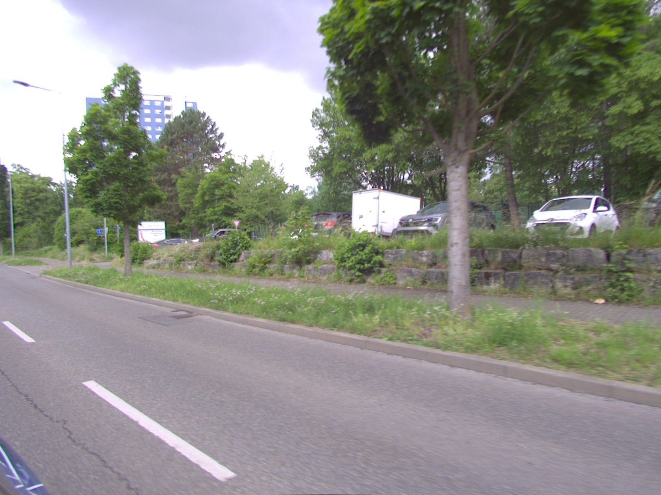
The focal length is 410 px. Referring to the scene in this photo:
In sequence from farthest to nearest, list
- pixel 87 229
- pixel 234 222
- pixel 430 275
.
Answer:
1. pixel 234 222
2. pixel 87 229
3. pixel 430 275

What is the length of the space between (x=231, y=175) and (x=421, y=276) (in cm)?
4099

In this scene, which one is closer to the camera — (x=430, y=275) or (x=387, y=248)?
(x=430, y=275)

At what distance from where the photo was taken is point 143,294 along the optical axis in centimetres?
1286

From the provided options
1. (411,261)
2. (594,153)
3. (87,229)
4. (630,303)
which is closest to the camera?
(630,303)

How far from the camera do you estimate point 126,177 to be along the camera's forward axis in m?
15.2

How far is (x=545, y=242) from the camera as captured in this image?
9.74m

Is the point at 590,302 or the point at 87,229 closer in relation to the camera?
the point at 590,302

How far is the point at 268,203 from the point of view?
44590 mm

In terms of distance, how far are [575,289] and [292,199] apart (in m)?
33.4

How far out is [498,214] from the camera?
11.3m

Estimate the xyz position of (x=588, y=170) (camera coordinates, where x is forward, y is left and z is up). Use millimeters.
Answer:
(24902, -15512, 4501)

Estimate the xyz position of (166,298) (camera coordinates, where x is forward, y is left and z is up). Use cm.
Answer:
(1171, 467, -140)

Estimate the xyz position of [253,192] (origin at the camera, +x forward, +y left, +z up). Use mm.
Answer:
(43185, 8118, 5684)

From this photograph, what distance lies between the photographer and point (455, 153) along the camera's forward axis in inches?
247

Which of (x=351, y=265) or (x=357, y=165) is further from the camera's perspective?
(x=357, y=165)

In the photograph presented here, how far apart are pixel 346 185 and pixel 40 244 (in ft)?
170

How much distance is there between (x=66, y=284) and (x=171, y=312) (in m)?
11.6

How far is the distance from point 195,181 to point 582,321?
51402 mm

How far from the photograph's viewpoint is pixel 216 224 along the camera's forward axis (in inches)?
1906

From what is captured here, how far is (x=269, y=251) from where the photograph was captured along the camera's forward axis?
1720 centimetres

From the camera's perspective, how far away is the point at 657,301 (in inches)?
293

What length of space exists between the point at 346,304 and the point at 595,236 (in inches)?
235
